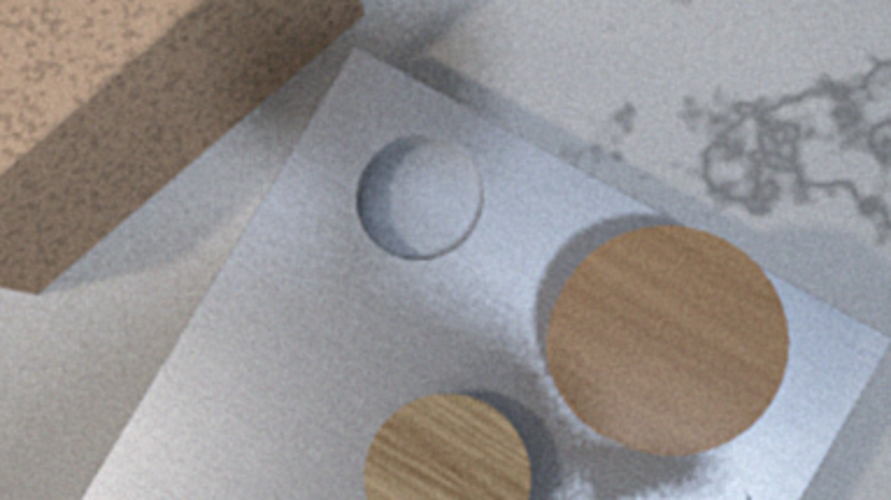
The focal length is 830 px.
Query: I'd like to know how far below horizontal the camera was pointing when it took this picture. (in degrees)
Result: 79
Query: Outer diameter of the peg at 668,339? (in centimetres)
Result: 5.3
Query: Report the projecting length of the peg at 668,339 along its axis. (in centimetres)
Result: 2.5
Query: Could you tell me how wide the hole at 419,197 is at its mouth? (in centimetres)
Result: 3.5
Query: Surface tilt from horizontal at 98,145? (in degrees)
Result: 90
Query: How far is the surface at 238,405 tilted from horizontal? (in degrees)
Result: 0
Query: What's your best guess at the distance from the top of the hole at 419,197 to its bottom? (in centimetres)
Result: 0.9
